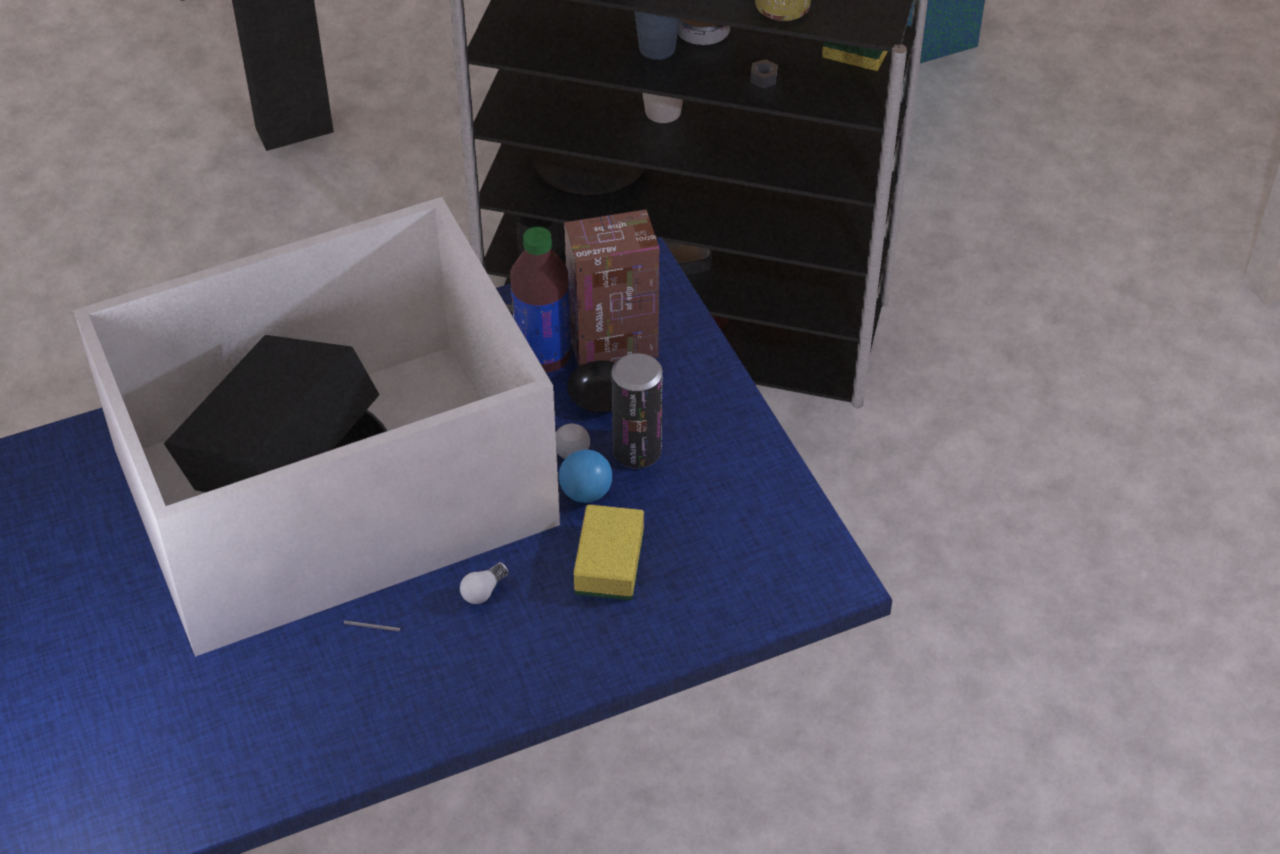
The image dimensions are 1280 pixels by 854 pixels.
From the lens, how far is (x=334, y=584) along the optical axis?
208.8 centimetres

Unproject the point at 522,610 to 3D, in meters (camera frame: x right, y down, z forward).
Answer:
(-0.120, 0.188, 2.109)

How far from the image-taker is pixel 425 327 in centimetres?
230.8

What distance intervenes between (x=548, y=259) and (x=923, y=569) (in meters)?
1.265

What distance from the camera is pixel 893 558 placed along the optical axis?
329.8 cm

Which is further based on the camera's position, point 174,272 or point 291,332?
point 174,272

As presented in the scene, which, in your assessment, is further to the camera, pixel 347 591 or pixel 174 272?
pixel 174 272

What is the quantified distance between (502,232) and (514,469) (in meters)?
1.535

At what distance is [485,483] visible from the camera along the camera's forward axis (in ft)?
6.820

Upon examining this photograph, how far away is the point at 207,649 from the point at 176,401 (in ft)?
0.981

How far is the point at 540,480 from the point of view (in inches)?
83.24

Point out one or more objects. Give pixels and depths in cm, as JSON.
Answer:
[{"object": "can", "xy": [637, 410], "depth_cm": 215.7}]

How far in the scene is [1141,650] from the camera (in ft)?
10.434

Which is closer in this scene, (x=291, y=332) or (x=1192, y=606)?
(x=291, y=332)

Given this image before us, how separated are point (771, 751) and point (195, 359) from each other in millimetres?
1231

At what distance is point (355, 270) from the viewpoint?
219.9 centimetres

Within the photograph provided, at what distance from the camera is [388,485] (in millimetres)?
2015

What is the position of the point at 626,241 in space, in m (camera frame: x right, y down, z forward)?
(-0.015, -0.200, 2.216)
